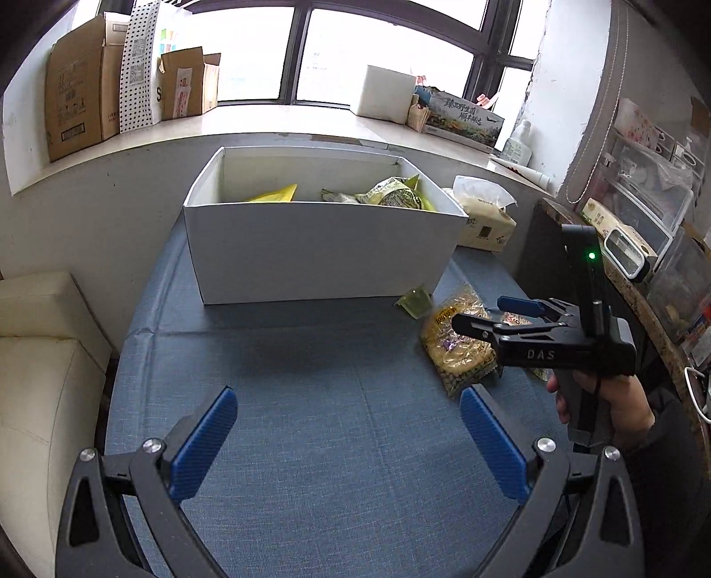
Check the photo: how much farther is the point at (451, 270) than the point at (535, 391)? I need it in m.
0.13m
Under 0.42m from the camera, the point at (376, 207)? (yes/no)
yes
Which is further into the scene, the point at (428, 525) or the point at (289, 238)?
the point at (289, 238)
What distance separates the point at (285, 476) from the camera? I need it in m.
0.18m
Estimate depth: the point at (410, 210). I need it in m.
0.25m
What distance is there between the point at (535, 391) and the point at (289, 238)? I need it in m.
0.33m
